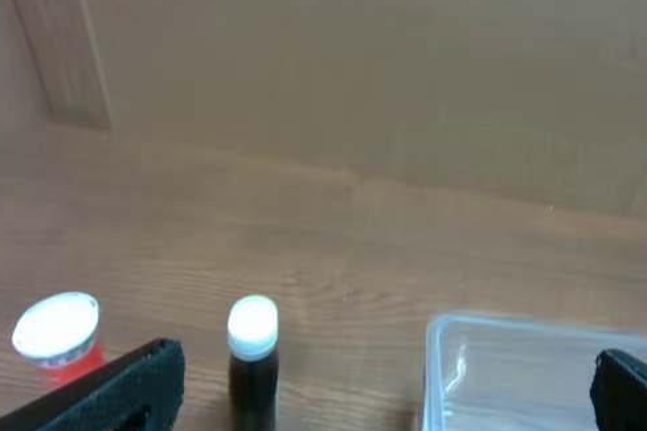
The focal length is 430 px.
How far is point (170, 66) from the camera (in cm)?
59.1
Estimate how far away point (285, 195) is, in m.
0.583
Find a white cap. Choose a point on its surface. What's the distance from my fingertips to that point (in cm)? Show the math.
Where the fingertips would meet: pixel (383, 365), depth ≈ 9.5 cm
White cap: pixel (254, 315), depth ≈ 26.6 cm
Ahead = object depth - fingertip depth = 26.6 - 9.5 = 17.1 cm
Right of the fingertips ≈ -8.1 cm
Down from the fingertips ≈ 3.0 cm
Distance = sqrt(ahead^2 + right^2 + down^2) = sqrt(17.1^2 + (-8.1)^2 + 3.0^2) = 19.2 cm
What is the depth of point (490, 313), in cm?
45.6
